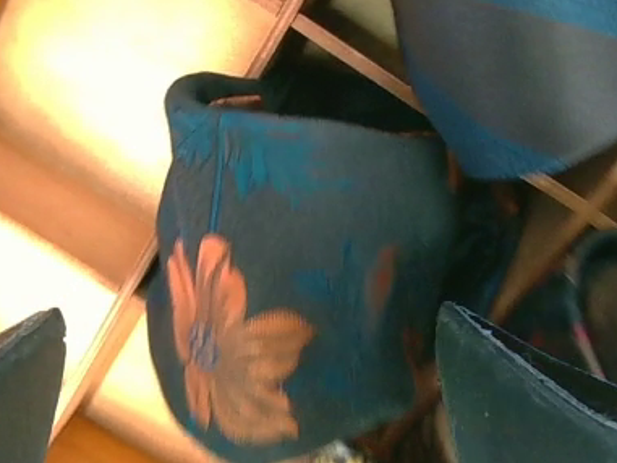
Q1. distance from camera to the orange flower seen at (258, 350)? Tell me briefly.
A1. Roughly 114 mm.

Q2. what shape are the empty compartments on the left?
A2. roughly rectangular

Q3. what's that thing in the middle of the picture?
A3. it's a dark piece of folded or rolled fabric with a flower pattern on it.

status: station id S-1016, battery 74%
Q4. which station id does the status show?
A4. the station id is S-1016.

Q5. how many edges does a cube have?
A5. twelve edges

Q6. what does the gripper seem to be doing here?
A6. it seems to be reaching for a piece of fabric in a divided container, either to pick it up or put it in place.

